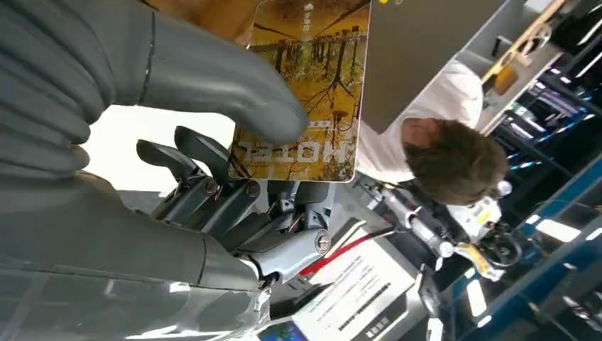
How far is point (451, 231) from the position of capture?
6.198 feet

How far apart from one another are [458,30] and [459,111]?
1.822ft

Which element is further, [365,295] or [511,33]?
[365,295]

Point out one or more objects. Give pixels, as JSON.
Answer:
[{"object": "card", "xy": [305, 92]}]

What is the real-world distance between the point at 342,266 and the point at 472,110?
217.11 inches

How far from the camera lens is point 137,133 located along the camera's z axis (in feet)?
1.42

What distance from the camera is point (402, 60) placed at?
38.6 cm

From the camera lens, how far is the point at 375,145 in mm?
967

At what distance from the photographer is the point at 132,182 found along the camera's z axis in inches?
19.48

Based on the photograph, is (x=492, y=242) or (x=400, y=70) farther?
(x=492, y=242)

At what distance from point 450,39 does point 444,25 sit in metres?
0.02

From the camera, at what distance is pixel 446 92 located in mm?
848

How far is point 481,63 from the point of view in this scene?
2.19 m

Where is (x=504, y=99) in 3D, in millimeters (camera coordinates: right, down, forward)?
(1560, -566, 2340)

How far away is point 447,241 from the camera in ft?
6.02

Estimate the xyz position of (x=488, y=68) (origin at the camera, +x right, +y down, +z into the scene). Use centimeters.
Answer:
(132.9, -74.2, 216.8)

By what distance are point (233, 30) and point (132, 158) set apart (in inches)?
11.18

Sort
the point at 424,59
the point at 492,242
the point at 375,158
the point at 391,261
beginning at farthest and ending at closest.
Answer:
the point at 391,261
the point at 492,242
the point at 375,158
the point at 424,59
